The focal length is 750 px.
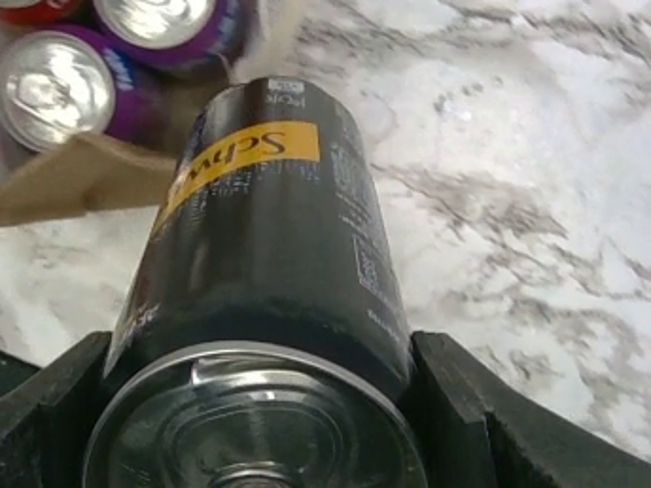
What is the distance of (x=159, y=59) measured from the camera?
0.335m

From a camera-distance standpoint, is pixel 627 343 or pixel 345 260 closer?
pixel 345 260

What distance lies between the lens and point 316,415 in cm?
10.6

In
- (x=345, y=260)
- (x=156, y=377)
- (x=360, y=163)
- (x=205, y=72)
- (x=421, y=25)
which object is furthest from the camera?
(x=421, y=25)

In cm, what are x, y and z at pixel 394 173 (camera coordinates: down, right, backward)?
(-4.3, 4.1, -45.1)

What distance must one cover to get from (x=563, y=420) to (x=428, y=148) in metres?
0.362

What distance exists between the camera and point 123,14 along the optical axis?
1.068 ft

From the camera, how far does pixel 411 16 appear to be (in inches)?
17.33

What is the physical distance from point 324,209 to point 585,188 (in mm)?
346

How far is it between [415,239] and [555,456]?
0.374 m

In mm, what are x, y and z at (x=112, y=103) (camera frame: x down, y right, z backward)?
(-63, -96, -333)

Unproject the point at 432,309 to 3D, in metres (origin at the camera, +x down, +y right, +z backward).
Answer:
(0.040, 0.066, -0.462)

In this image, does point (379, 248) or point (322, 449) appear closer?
point (322, 449)

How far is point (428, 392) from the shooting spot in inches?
4.72

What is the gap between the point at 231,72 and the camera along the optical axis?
1.184 feet

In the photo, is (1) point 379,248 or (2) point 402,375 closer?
(2) point 402,375

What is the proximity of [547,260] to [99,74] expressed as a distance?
28.3cm

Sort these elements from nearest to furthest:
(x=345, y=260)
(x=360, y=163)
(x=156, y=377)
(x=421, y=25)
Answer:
1. (x=156, y=377)
2. (x=345, y=260)
3. (x=360, y=163)
4. (x=421, y=25)

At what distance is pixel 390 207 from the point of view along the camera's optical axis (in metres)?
0.455

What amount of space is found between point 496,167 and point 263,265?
0.351 m

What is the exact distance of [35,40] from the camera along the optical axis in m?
0.328

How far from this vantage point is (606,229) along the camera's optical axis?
45.7cm
